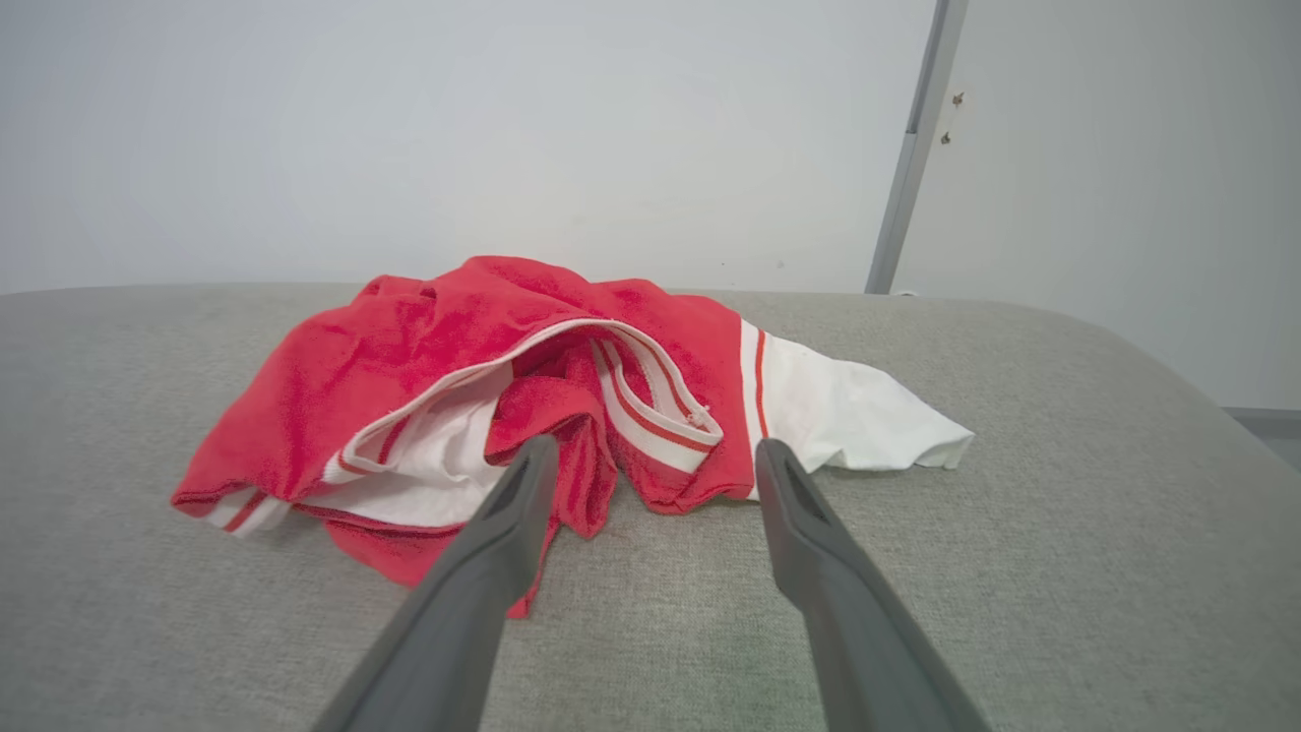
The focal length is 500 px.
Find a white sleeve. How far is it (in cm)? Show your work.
Position in the image: (851, 420)
Opposite edges: (761, 393), (959, 456)
Size in the image = sqrt((959 - 761)^2 + (456 - 393)^2) = 208 px
Physical size ≈ 8.9 cm
Depth = focal length * physical size / size in the image = 500 * 8.9 / 208 = 21.4 cm
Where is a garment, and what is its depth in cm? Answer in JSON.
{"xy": [418, 438], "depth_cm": 16.6}
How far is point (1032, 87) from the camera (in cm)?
47.4
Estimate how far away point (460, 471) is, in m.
0.165
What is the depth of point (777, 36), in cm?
42.7
